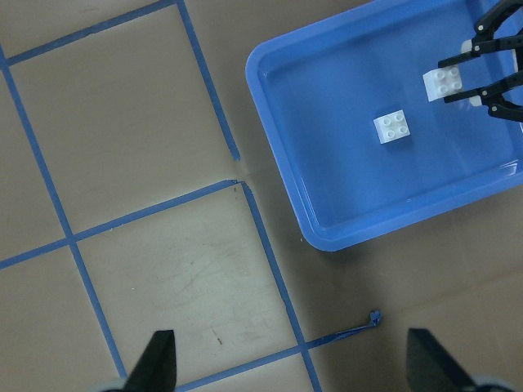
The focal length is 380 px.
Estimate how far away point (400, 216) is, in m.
0.464
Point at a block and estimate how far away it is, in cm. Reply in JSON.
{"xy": [391, 126], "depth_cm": 46.5}
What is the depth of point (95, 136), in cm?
49.0
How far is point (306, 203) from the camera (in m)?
0.481
